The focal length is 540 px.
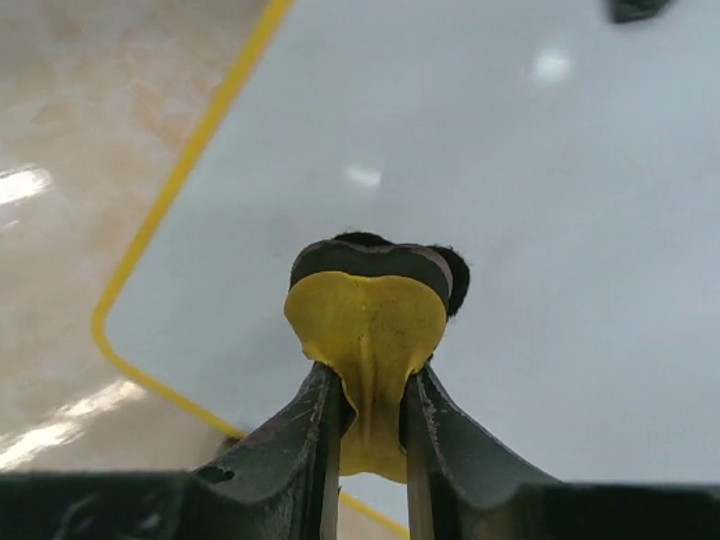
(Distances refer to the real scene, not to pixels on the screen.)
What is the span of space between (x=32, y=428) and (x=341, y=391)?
216mm

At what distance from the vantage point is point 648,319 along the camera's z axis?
0.725 feet

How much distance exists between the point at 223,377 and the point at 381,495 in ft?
0.351

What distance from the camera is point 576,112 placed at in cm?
19.1

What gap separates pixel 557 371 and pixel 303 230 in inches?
5.05

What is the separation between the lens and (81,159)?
11.95 inches

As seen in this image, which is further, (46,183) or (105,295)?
(46,183)

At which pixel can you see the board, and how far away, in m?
(614, 234), 0.210 m

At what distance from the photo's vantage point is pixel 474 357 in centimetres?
24.1

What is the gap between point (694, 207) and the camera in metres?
0.199

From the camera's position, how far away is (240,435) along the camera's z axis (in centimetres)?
28.4

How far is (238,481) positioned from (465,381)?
0.625 ft

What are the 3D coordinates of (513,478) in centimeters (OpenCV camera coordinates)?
(2.1, 2.8, 7.1)

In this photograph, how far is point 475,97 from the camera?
19.6cm

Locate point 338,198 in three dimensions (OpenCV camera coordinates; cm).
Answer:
(-0.8, -2.9, 22.2)

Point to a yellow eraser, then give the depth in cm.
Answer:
(364, 317), 11.8 cm

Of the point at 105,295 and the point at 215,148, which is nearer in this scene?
the point at 215,148

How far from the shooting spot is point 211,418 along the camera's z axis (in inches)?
11.07
